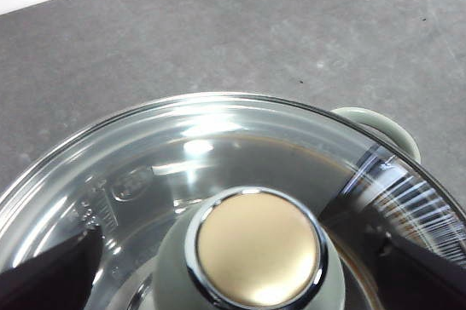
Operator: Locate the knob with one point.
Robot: (253,247)
